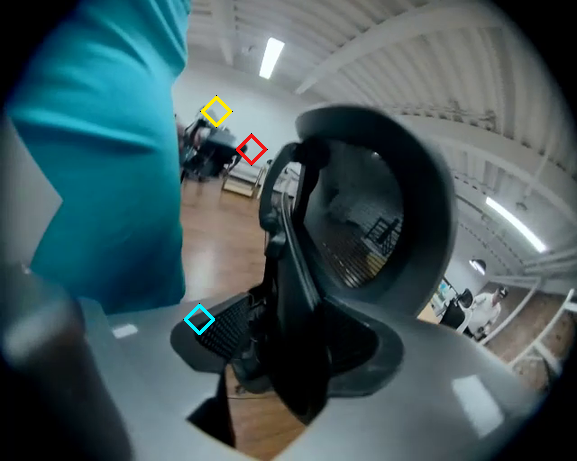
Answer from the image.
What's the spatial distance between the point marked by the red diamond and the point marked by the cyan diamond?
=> About 3.86 m
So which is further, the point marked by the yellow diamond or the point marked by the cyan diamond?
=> The point marked by the yellow diamond
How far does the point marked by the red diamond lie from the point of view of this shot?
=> About 3.18 m
